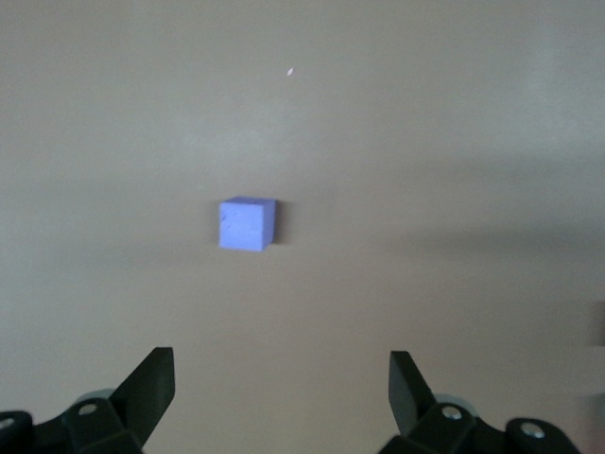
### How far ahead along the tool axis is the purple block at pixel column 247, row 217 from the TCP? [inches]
12.5

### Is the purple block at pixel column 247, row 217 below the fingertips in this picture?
no

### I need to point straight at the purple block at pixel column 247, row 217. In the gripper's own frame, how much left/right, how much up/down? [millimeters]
left by 66; up by 53

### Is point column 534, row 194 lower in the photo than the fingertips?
no

